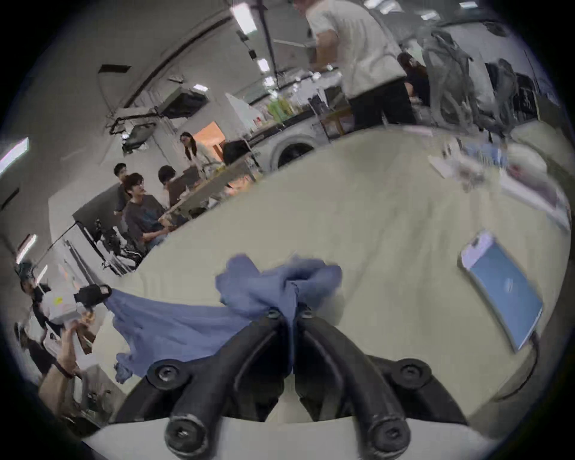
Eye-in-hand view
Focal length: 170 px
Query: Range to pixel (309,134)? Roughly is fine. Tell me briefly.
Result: 117 cm.
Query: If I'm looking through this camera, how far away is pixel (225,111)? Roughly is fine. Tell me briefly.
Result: I'd say 479 cm.
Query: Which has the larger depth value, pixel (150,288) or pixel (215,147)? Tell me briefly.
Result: Farther: pixel (215,147)
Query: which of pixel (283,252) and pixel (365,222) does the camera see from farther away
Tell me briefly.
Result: Pixel (283,252) is further away.
